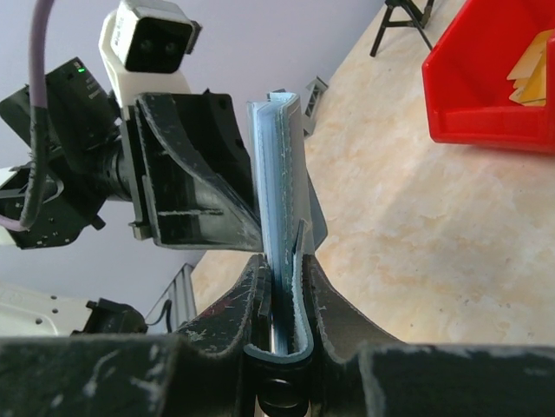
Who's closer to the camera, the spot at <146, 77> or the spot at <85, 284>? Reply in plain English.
The spot at <146, 77> and the spot at <85, 284> differ in depth, and the closer of them is the spot at <146, 77>.

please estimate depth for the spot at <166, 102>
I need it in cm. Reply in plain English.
The z-distance from the camera to the spot at <166, 102> is 24.3 cm.

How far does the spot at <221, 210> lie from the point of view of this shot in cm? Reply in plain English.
The estimated depth of the spot at <221, 210> from the camera is 22.9 cm.

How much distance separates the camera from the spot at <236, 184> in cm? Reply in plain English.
The estimated depth of the spot at <236, 184> from the camera is 26.2 cm.

